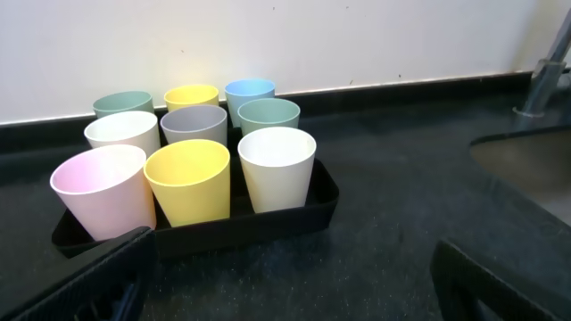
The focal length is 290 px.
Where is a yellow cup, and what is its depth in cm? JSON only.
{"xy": [187, 168], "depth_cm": 28.6}
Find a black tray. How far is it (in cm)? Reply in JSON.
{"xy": [248, 227], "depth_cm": 26.6}
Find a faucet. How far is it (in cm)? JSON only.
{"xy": [550, 67], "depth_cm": 47.4}
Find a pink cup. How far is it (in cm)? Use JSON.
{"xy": [100, 205], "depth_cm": 22.7}
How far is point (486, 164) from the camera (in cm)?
40.0
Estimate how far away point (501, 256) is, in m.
0.269
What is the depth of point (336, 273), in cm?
25.4
